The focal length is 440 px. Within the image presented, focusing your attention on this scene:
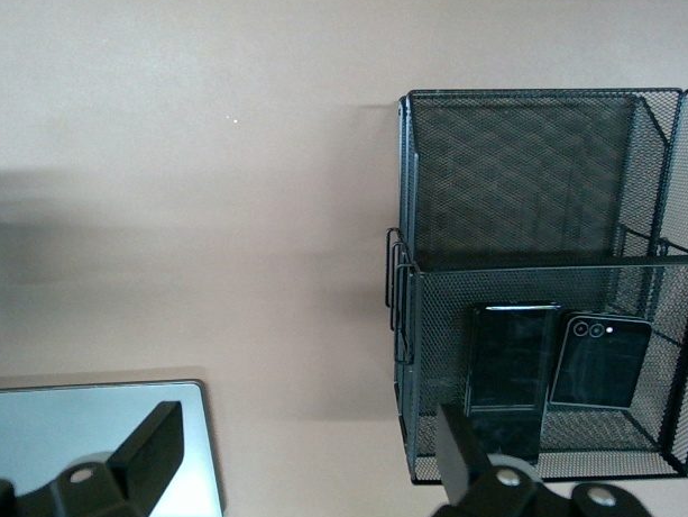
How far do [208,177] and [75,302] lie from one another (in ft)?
0.71

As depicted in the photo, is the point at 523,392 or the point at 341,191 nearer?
the point at 523,392

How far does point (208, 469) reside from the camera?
0.55 m

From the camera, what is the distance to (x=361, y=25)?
42.0cm

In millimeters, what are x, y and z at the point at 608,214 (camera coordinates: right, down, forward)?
(289, -48, 471)

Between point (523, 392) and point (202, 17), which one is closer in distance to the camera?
point (523, 392)

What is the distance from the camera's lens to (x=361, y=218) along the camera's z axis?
47.1cm

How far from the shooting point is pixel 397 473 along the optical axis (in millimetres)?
561

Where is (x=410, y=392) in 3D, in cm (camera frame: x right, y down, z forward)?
(5.9, 12.0, 39.0)

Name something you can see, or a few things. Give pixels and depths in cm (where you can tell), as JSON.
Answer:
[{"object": "black mesh basket", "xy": [520, 177]}, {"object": "small squarish black folded phone", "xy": [602, 363], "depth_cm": 36.2}, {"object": "laptop", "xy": [93, 440], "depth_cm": 53.7}, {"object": "long black phone", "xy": [512, 363], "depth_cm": 36.6}]

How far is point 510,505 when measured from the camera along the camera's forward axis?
3.77 inches

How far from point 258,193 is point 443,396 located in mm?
273

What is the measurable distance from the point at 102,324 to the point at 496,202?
46.7cm

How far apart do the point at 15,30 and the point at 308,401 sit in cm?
49.7

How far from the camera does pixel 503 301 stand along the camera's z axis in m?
0.36

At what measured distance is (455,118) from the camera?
0.44 meters

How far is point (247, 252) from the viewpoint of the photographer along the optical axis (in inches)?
18.90

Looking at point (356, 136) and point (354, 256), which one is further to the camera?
point (354, 256)
